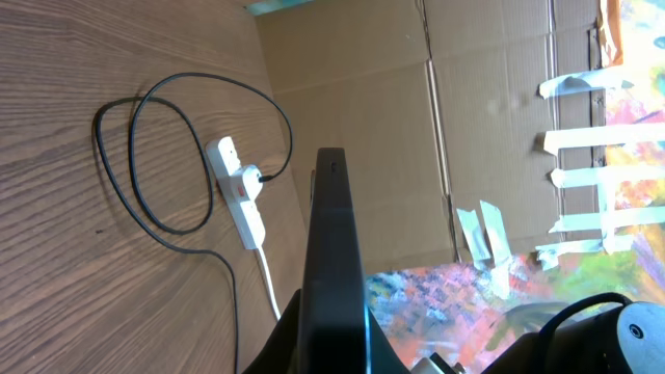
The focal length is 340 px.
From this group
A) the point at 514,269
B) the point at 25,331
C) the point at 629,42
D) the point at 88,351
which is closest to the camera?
the point at 25,331

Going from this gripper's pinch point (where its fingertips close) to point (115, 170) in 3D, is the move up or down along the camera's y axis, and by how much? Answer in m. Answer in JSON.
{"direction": "up", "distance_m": 0.051}

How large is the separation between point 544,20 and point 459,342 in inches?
39.06

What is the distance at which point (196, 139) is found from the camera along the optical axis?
0.514 meters

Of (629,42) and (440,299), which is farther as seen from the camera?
(440,299)

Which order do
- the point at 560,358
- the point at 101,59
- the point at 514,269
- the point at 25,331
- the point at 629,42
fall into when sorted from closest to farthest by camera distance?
the point at 560,358 < the point at 25,331 < the point at 101,59 < the point at 629,42 < the point at 514,269

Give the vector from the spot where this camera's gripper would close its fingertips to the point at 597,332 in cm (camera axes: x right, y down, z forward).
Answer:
(13.9, 4.2, 7.9)

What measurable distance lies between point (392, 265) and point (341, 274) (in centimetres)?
102.8

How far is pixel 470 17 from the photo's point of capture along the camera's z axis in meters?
0.849

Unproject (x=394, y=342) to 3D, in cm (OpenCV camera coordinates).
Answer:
(20.8, 52.8, 114.9)

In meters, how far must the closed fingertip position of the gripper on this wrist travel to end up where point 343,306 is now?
0.032

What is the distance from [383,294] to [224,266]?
69.8cm

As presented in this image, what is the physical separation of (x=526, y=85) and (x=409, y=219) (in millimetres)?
476

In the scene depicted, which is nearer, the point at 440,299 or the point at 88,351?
the point at 88,351

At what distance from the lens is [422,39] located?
87.3 centimetres

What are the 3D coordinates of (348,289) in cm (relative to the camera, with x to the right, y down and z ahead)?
(0.3, 2.1, 6.9)

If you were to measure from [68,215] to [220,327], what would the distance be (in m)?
0.279

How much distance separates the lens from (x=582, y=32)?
32.85 inches

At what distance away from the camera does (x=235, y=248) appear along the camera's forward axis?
22.66 inches

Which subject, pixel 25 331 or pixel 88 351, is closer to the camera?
pixel 25 331

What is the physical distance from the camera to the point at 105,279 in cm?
31.4

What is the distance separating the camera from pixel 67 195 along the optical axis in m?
0.291

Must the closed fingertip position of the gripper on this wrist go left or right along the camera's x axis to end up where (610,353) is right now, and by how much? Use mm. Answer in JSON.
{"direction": "right", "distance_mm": 136}

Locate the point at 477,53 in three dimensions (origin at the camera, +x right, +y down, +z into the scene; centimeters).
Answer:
(37.4, -34.9, 87.0)

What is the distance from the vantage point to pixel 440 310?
109.8 centimetres

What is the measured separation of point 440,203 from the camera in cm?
98.9

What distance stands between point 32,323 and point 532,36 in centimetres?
106.0
